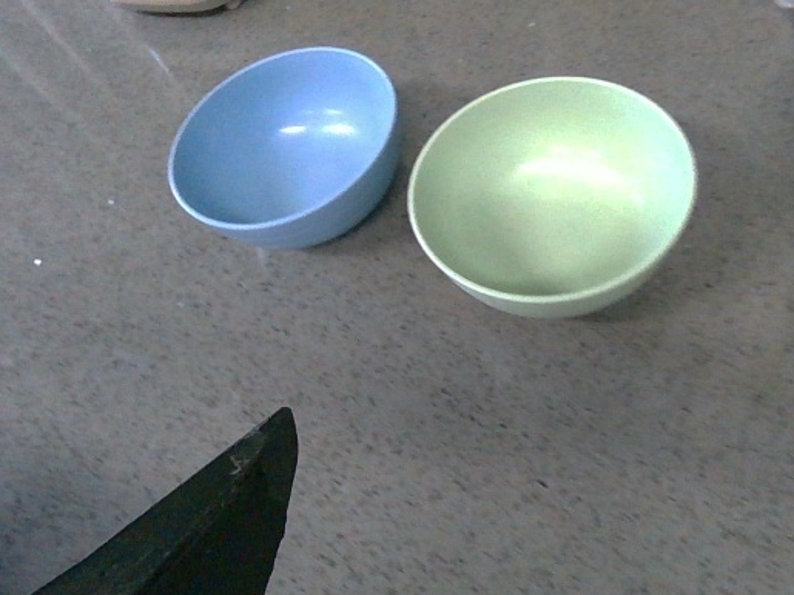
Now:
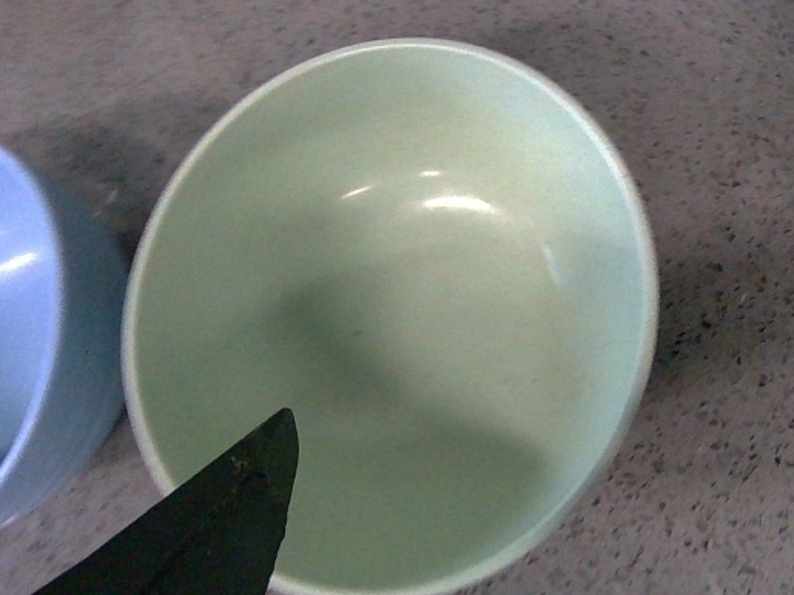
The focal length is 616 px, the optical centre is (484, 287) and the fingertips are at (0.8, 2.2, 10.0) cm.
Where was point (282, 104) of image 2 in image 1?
[528, 93]
